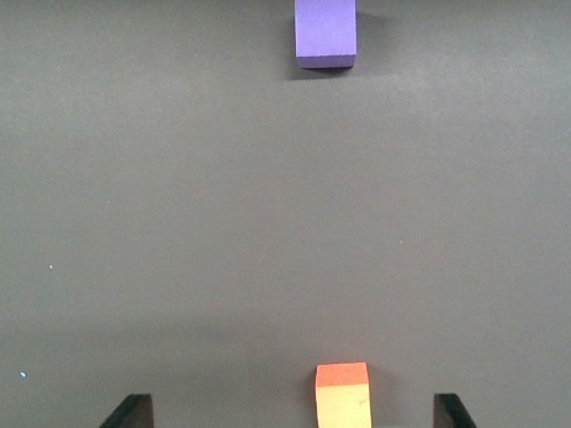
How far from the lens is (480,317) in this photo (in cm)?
55.5

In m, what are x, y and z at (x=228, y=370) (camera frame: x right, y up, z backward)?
(-0.071, -0.197, -0.593)

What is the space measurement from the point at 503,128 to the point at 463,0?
0.147m

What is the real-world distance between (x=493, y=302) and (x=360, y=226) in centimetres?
18.5

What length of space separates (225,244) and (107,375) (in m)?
0.232

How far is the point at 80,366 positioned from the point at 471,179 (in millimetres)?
536

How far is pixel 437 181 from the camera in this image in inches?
21.43

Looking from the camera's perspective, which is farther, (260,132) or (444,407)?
(260,132)

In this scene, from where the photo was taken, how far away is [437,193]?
1.790ft

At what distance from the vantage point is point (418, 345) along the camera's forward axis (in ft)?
1.856

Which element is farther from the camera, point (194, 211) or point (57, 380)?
point (57, 380)

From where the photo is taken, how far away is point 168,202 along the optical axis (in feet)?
1.900

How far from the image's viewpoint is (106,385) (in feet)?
2.009

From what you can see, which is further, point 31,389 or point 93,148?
point 31,389

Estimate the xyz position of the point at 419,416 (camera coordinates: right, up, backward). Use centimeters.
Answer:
(16.9, -25.4, -57.5)

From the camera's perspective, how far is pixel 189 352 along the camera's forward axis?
1.956ft

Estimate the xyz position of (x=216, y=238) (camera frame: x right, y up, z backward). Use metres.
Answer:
(-0.082, -0.030, -0.577)

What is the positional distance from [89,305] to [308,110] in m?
0.361

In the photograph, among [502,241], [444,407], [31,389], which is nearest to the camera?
[444,407]

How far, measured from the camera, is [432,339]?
1.849 feet

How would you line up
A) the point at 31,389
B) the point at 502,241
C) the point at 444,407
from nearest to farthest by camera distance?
1. the point at 444,407
2. the point at 502,241
3. the point at 31,389

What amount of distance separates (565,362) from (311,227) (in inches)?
13.83

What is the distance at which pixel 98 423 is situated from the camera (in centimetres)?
61.9
